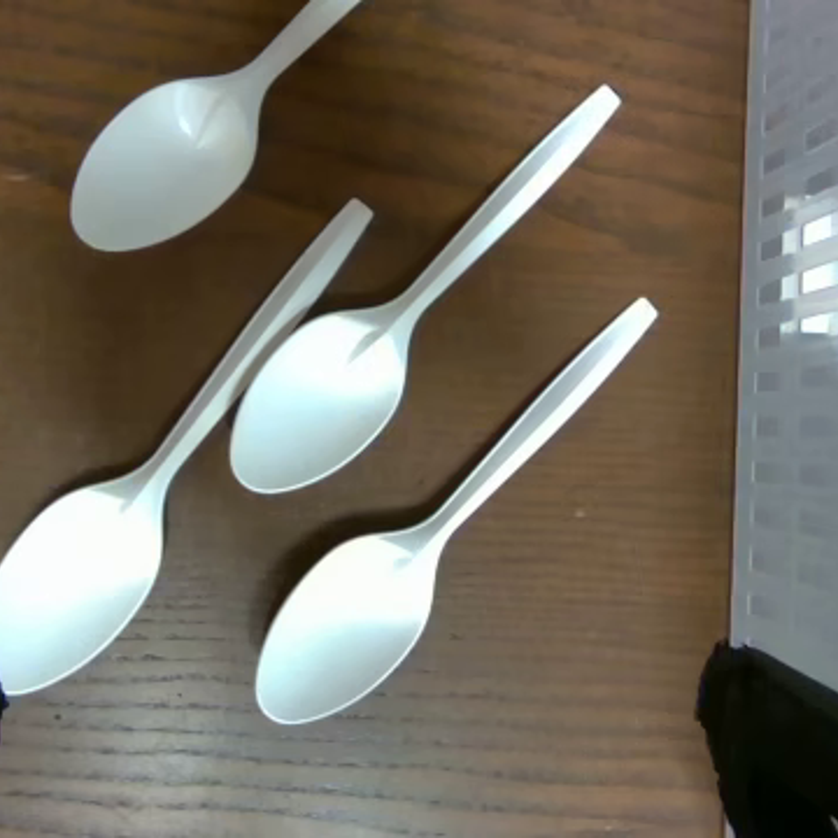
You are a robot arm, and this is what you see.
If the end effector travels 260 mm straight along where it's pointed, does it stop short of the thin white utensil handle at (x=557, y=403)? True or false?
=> False.
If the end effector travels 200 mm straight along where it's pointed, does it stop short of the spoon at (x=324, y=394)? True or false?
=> False.
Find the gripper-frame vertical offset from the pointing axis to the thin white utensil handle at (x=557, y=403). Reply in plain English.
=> It's 25 mm down in the gripper's frame.
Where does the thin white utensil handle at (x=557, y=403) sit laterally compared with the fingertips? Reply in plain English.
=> It comes to 66 mm to the right.
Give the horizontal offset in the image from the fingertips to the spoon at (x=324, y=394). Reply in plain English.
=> About 5 mm to the left.
